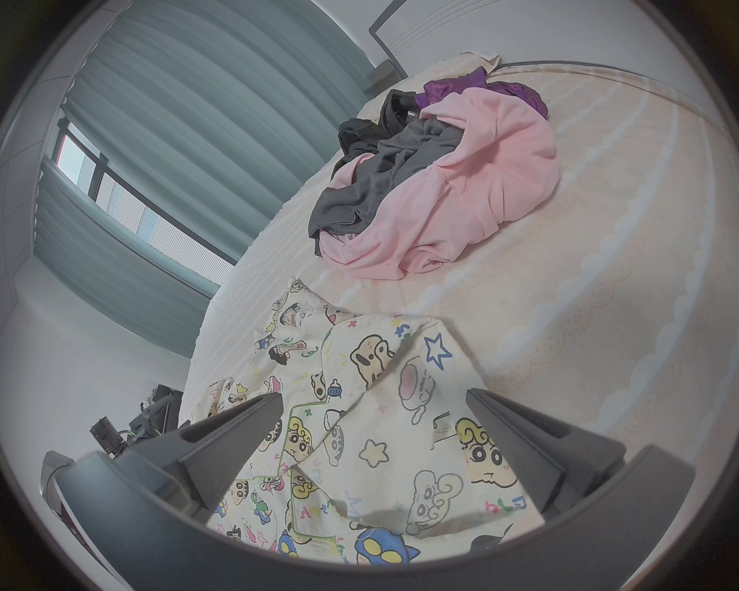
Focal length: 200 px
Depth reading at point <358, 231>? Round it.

28 centimetres.

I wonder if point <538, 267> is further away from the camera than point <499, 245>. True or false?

False.

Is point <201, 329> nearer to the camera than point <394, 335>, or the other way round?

Point <394, 335>.

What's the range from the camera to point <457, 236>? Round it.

16 centimetres.

